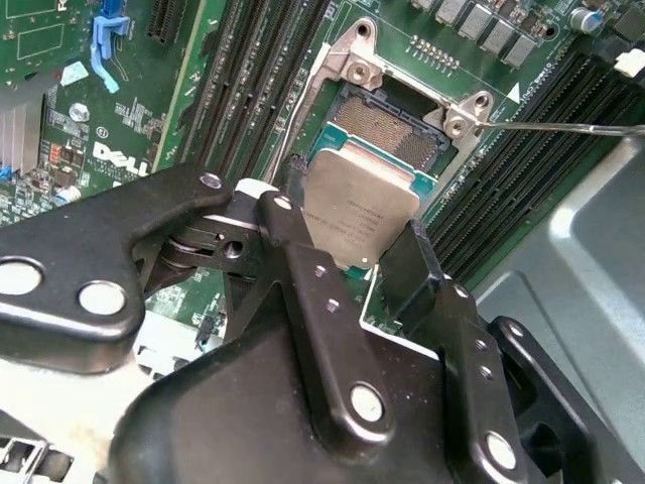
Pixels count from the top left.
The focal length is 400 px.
closer to camera (the spot at pixel (385, 187) vs the spot at pixel (629, 141)): the spot at pixel (385, 187)
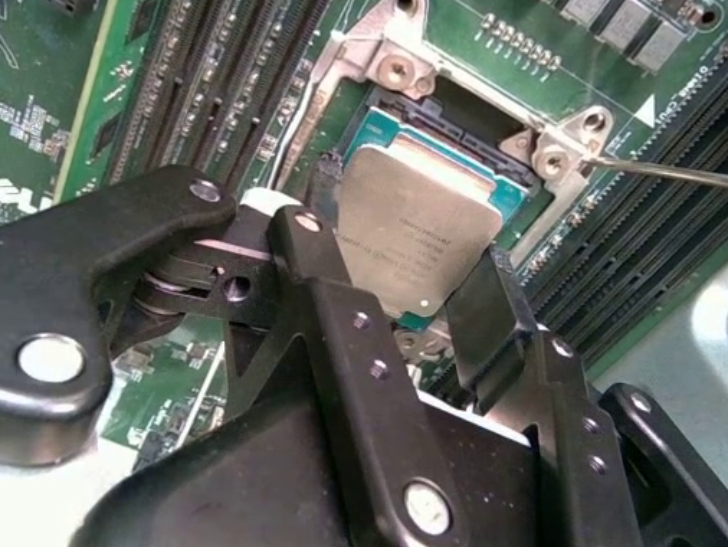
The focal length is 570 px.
closer to camera (the thin locking lever near (708, 176) vs the cpu near (419, 222)): the thin locking lever
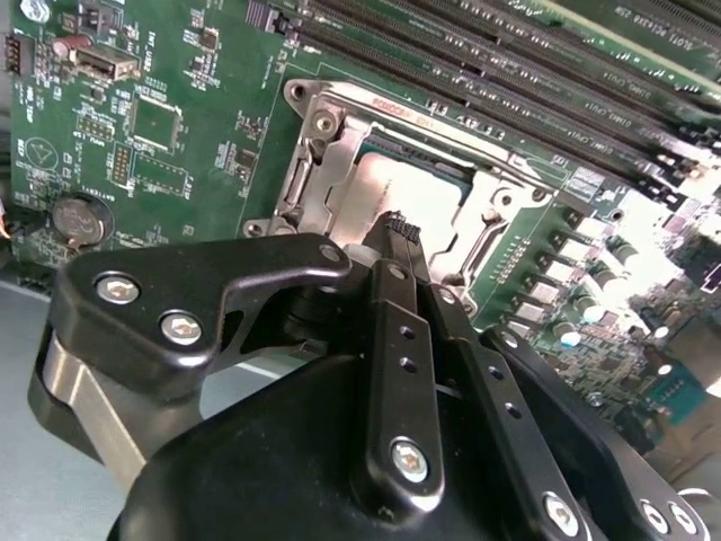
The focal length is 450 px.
closer to camera (the spot at pixel (679, 71) vs the spot at pixel (220, 422)): the spot at pixel (220, 422)
